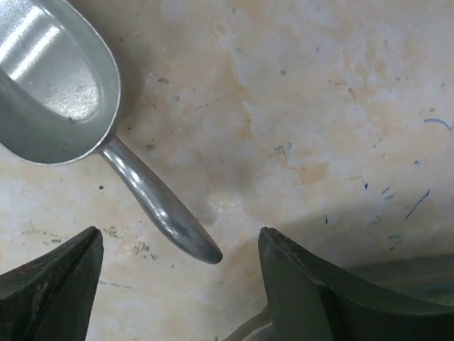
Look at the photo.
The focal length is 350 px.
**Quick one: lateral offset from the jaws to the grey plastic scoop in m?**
My estimate is 0.100 metres to the left.

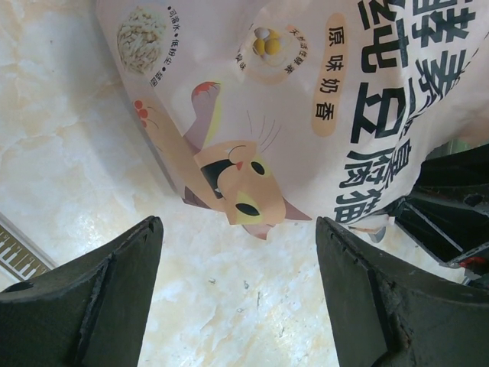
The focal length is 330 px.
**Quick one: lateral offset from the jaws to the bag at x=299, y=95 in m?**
My estimate is 0.027 metres to the right.

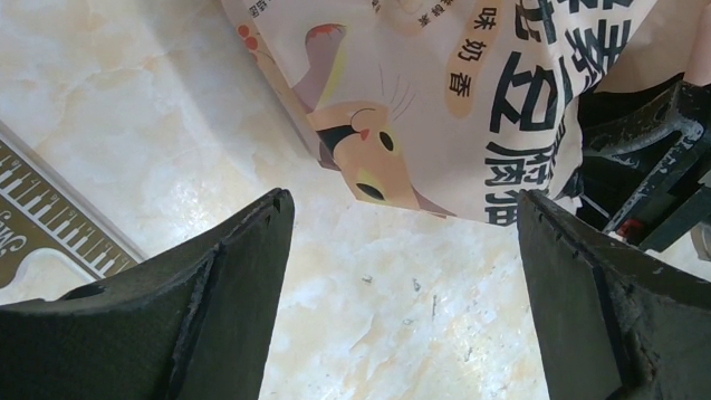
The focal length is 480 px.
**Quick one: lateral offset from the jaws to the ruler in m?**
My estimate is 0.158 metres to the left.

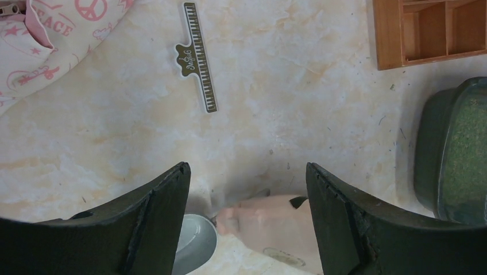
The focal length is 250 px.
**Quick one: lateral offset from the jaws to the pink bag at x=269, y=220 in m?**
My estimate is 0.027 metres to the right.

